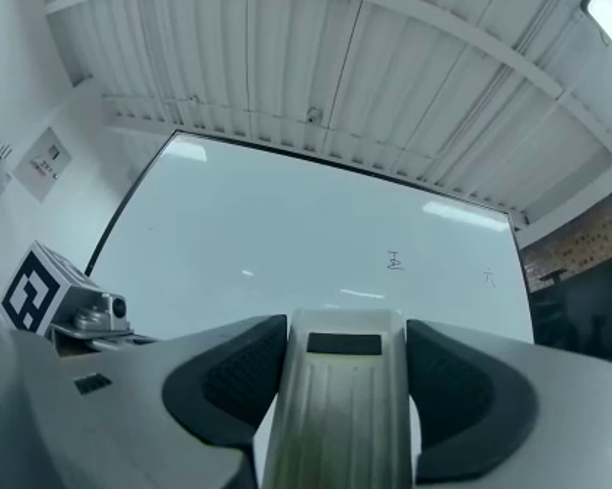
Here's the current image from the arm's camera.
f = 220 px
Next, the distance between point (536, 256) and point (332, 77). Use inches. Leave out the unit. 115.6
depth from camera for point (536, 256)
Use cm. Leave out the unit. 174.3
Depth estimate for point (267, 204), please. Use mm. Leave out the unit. 511
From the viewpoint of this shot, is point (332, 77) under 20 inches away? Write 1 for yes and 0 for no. 0
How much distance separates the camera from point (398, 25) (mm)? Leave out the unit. 841
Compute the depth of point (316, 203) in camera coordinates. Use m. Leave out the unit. 0.523
